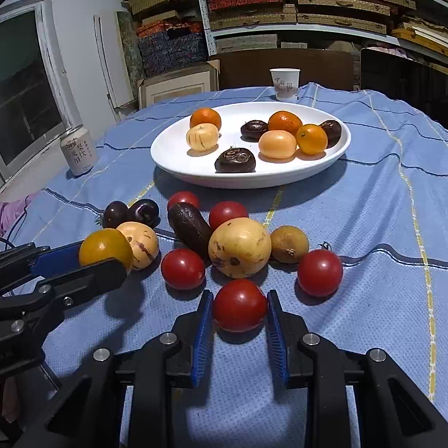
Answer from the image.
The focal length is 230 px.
Q1. Which of the two gets the larger horizontal pixel coordinate, the paper cup or the orange-yellow fruit at column 104, row 244?
Options: the orange-yellow fruit | the paper cup
A1. the paper cup

Q2. To tow the red tomato at column 240, row 306 farther from the orange-yellow fruit at column 104, row 244, which way should the robot drag it, right or left?
Options: right | left
A2. right

